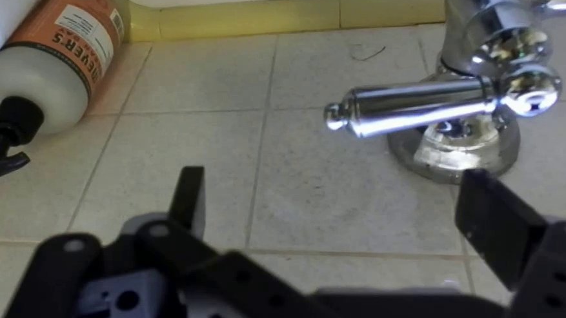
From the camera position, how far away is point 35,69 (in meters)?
0.287

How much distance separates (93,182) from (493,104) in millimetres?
234

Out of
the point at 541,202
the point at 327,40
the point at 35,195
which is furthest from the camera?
the point at 327,40

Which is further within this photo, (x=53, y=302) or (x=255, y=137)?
(x=255, y=137)

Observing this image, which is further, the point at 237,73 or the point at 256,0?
the point at 256,0

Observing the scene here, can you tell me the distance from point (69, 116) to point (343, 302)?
27.3cm

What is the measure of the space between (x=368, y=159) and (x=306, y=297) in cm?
20.8

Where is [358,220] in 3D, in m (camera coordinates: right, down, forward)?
(0.040, 0.033, 0.263)

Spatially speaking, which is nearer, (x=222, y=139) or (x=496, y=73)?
(x=496, y=73)

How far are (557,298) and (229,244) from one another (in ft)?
0.614

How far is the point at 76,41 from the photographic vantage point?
1.023 feet

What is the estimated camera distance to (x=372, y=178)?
0.281 meters

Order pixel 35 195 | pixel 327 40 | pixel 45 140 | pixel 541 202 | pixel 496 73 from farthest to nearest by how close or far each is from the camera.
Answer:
pixel 327 40 → pixel 45 140 → pixel 35 195 → pixel 541 202 → pixel 496 73

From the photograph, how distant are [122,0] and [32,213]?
0.652ft

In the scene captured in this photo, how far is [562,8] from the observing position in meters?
0.210

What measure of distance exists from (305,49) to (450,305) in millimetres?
293

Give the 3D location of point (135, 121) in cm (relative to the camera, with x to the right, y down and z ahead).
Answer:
(-10.6, -2.7, 33.2)

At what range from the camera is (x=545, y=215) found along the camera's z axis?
255 millimetres

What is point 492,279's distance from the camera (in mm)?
236

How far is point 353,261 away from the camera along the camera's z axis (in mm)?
248

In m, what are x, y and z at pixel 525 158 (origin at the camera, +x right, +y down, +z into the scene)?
(0.135, -0.001, 0.279)

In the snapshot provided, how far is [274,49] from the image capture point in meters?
0.372

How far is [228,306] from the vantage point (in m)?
0.085
